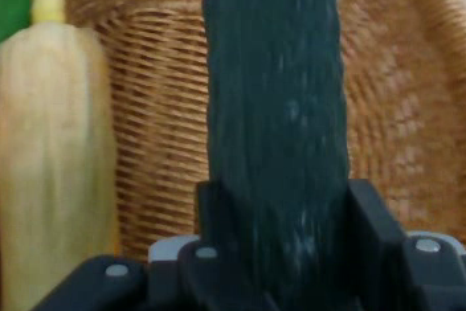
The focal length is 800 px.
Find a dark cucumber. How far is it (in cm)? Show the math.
Location: (278, 119)
Opposite edges: (209, 87), (341, 78)
Size in the image = sqrt((341 - 209)^2 + (87 - 78)^2) = 132 px
Actual size: about 3.0 cm
Depth = focal length * actual size / size in the image = 800 * 3.0 / 132 = 18.2 cm
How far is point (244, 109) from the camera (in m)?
0.17
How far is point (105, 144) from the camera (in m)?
0.34
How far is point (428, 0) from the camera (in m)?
0.34
